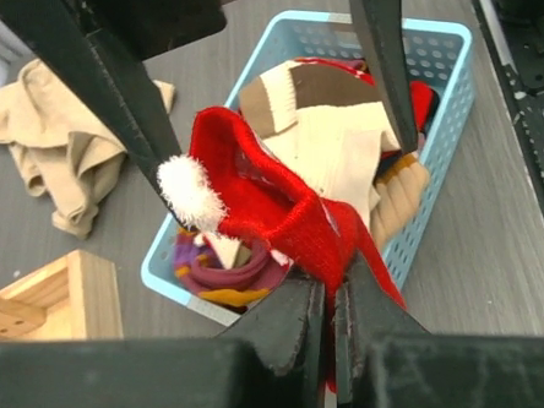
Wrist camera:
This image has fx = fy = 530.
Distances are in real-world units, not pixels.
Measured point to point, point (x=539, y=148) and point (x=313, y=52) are 25.0 cm apart.
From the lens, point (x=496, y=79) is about 48.2 cm away.
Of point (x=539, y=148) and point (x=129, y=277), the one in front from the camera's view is point (x=539, y=148).
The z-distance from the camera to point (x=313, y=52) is 55.2 cm.
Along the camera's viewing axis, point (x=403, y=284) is 44.4 cm out.
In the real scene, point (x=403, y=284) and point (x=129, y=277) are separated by 30.6 cm, point to point.
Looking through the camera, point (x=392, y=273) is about 40.6 cm away.
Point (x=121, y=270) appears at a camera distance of 60.7 cm.
